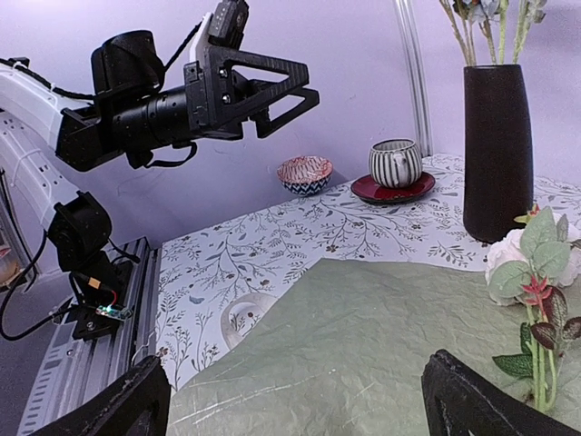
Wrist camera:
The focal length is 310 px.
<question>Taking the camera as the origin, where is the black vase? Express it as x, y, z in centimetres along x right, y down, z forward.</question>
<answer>24.4, -3.6, 30.6</answer>
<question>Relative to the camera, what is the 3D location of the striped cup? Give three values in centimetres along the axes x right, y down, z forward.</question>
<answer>17.5, -9.7, 49.4</answer>
